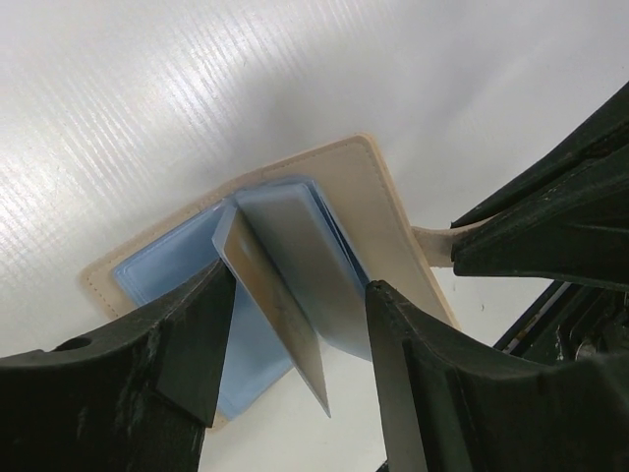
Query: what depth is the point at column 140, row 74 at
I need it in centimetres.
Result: 16.3 centimetres
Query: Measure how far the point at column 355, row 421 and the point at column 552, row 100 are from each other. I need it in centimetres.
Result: 27.4 centimetres
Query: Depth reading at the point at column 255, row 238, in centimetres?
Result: 16.9 centimetres
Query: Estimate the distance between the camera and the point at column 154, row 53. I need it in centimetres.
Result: 16.5 centimetres
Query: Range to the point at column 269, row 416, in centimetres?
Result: 21.2 centimetres
